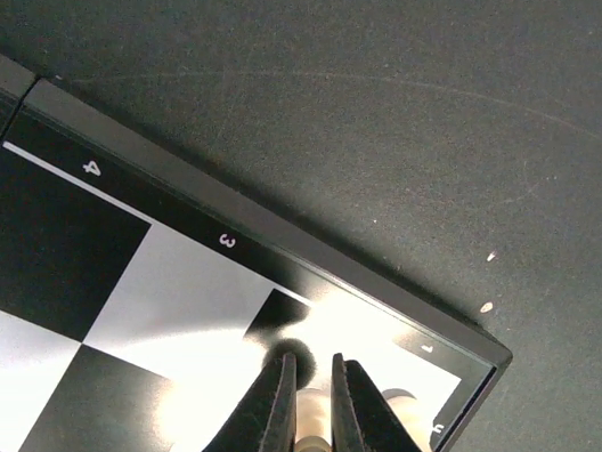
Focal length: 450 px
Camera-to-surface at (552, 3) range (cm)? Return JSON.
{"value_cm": 12.3}

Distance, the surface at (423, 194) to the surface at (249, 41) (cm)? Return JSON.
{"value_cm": 6.3}

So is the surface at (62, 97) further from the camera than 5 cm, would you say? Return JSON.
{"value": true}

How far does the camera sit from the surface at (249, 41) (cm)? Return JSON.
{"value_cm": 10.8}

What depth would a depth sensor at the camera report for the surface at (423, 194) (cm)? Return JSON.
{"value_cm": 12.8}

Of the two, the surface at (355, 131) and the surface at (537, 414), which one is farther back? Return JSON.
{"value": "surface at (537, 414)"}

